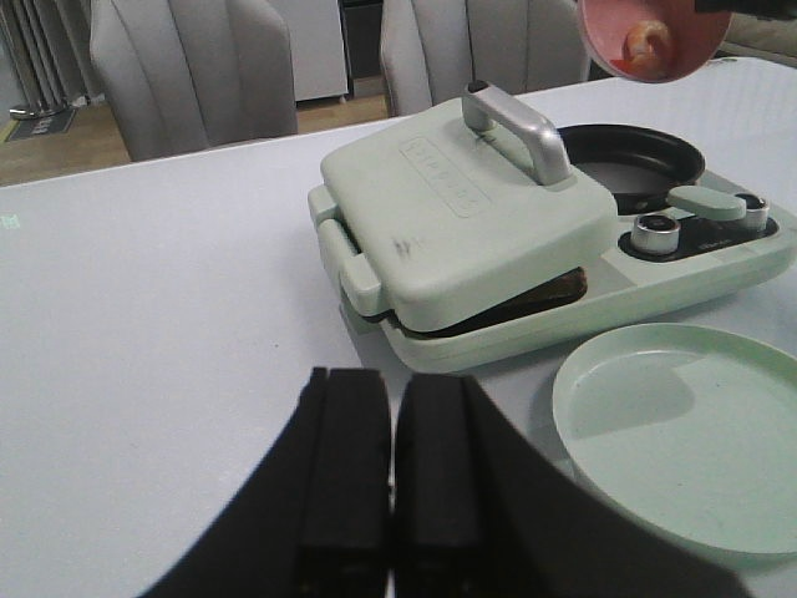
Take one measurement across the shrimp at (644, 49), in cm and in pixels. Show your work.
True size ~ 4.2 cm
Edges: (625, 49), (673, 49)
Size in the image = 673 - 625 = 48 px
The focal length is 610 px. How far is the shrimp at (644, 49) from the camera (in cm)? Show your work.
Distance from the camera = focal length * true size / size in the image = 610 * 4.2 / 48 = 53.4 cm
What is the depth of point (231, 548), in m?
0.064
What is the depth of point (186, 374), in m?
0.477
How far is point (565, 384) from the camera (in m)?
0.415
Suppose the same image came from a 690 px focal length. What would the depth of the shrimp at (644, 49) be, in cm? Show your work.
Distance from the camera = focal length * true size / size in the image = 690 * 4.2 / 48 = 60.4 cm
